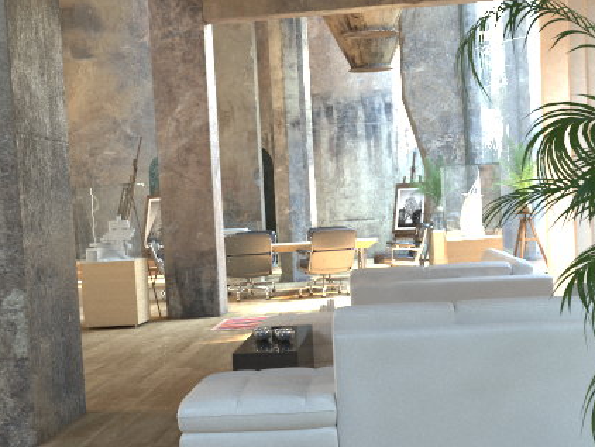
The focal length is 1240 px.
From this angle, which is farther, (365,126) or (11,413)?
(365,126)

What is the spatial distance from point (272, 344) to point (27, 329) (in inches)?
62.7

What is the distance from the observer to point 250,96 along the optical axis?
68.7ft

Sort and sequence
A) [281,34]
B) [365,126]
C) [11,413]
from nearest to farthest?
1. [11,413]
2. [281,34]
3. [365,126]

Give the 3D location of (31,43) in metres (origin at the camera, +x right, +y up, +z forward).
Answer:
(-1.45, 0.98, 6.75)

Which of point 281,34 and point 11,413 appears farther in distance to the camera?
point 281,34

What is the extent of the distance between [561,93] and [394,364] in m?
9.09

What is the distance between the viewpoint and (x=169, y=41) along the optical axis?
14.0 meters

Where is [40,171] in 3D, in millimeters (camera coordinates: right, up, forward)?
(-1413, 286, 6746)

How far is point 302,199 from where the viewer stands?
20.2m

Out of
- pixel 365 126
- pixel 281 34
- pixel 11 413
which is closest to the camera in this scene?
pixel 11 413

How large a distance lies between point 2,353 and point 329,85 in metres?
21.4

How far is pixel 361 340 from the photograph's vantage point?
5.26 meters

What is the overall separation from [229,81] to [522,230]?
7885 mm

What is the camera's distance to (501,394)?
5223 mm

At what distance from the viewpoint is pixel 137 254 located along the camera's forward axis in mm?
29600

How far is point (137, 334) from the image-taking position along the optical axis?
12314mm

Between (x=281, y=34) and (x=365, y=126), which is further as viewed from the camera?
(x=365, y=126)

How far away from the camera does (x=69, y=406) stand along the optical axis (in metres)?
7.05

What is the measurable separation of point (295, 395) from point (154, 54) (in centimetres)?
922

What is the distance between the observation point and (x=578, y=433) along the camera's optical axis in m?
5.21

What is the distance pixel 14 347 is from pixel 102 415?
1.12 m

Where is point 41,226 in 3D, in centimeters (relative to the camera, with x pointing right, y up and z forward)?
(-140, -2, 670)
